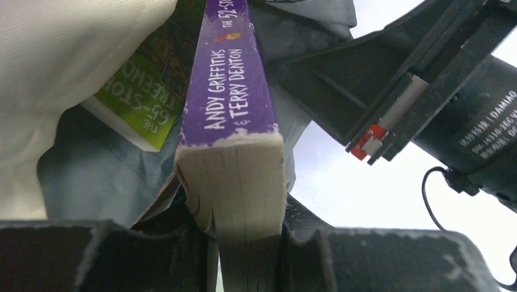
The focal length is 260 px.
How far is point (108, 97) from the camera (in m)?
0.207
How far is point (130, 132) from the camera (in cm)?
23.3
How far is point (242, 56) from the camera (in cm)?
9.4
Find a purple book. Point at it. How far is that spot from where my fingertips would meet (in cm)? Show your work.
Where the fingertips would meet: pixel (246, 178), depth ≈ 14.9 cm
Purple book: pixel (230, 173), depth ≈ 6.2 cm
Ahead = object depth - fingertip depth = 6.2 - 14.9 = -8.7 cm
Right of the fingertips ≈ 0.0 cm
Down from the fingertips ≈ -1.1 cm
Straight-line distance = √(ahead² + right² + down²) = √((-8.7)² + 0.0² + (-1.1)²) = 8.8 cm
